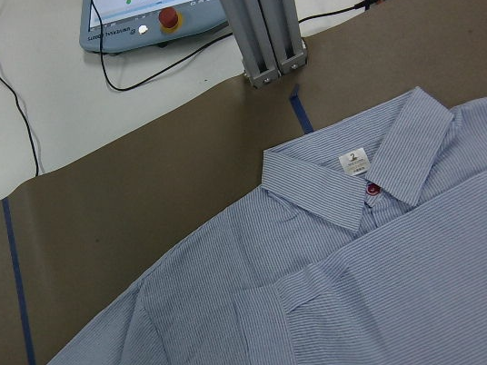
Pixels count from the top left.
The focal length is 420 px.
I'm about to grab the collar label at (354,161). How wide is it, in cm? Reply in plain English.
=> The width of the collar label at (354,161) is 2.6cm.
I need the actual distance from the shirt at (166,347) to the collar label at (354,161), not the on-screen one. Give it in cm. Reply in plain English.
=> Measured point to point, the shirt at (166,347) and the collar label at (354,161) are 27.5cm apart.
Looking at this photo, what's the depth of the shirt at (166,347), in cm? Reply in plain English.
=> The depth of the shirt at (166,347) is 44.4cm.
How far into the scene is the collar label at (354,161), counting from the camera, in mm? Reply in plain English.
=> Relative to the camera, the collar label at (354,161) sits at a depth of 430mm.
